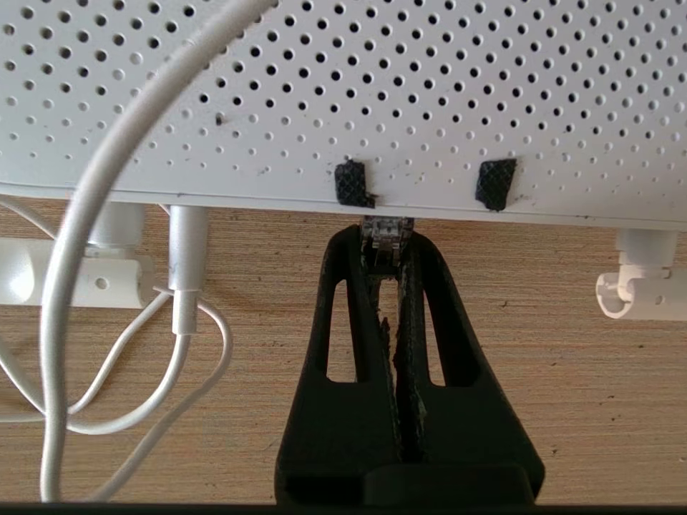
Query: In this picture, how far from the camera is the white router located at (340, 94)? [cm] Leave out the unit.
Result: 11.9
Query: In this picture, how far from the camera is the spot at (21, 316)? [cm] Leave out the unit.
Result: 17.5
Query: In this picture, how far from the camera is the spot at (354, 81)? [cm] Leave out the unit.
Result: 11.9
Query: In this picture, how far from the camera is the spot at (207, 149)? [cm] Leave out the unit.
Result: 12.6
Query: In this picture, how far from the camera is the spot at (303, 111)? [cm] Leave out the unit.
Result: 12.0
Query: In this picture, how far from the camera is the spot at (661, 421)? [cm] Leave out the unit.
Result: 23.6
